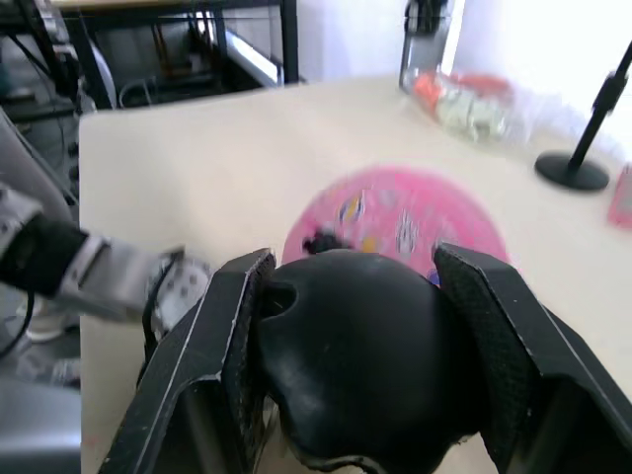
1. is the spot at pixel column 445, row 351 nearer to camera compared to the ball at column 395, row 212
yes
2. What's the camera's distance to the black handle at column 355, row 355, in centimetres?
Looking through the camera, the black handle at column 355, row 355 is about 6.5 cm away.
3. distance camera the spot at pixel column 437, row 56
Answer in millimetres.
The z-distance from the camera to the spot at pixel column 437, row 56 is 766 mm.
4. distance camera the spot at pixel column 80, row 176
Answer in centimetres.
The camera sees the spot at pixel column 80, row 176 at a depth of 56.9 cm.
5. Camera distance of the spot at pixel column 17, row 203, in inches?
The z-distance from the camera to the spot at pixel column 17, row 203 is 10.9 in.
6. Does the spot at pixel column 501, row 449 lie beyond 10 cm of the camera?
no
